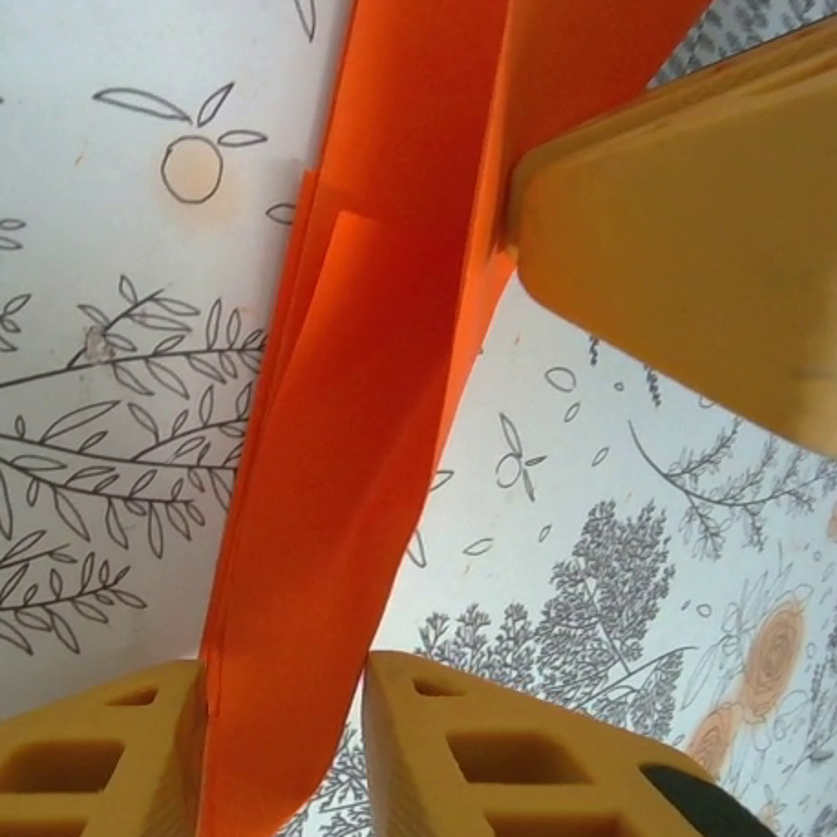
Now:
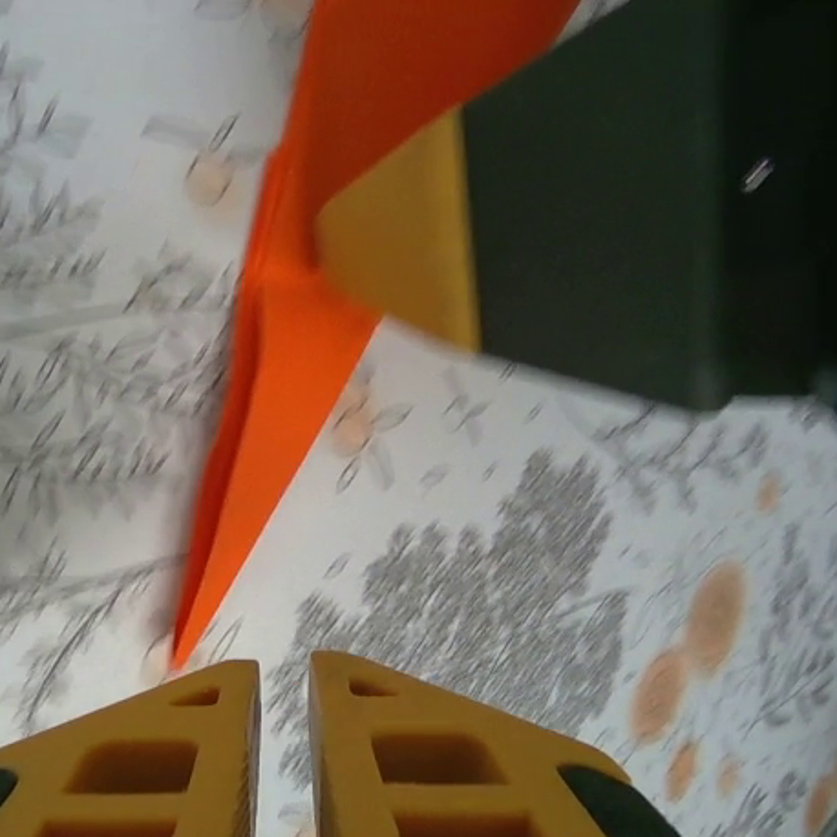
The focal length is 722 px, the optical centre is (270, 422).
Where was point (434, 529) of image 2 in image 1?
[475, 610]
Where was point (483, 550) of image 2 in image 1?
[532, 624]
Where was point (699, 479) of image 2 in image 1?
[771, 512]
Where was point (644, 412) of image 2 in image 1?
[724, 438]
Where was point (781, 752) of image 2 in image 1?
[820, 788]
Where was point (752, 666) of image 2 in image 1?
[802, 706]
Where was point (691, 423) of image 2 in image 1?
[771, 448]
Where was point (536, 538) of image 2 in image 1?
[593, 601]
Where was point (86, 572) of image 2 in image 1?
hidden
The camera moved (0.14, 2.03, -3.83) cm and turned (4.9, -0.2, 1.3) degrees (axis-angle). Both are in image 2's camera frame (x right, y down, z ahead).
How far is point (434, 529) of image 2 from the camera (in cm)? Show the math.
Match in image 1: (475, 610)
Lens distortion: small
Without the rotation = (475, 610) rotated by (-4.9, 0.2, -1.3) degrees = (488, 673)
Shift in y = 673 - 529 = 144 px
Pixels from centre = 673 - 422 = 251 px
Depth = (focal length * move down - pixels from centre * move ahead) / shift = (722 * 2.03 - 251 * (-3.83)) / 144 = (1465.66 - (-961.33)) / 144 = 2426.99 / 144 = 16.9 cm
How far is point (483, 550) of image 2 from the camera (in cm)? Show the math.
Match in image 1: (532, 624)
Lens distortion: small
Without the rotation = (532, 624) rotated by (-4.9, 0.2, -1.3) degrees = (548, 686)
Shift in y = 686 - 550 = 136 px
Pixels from centre = 686 - 422 = 264 px
Depth = (focal length * move down - pixels from centre * move ahead) / shift = (722 * 2.03 - 264 * (-3.83)) / 136 = (1465.66 - (-1011.12)) / 136 = 2476.78 / 136 = 18.2 cm
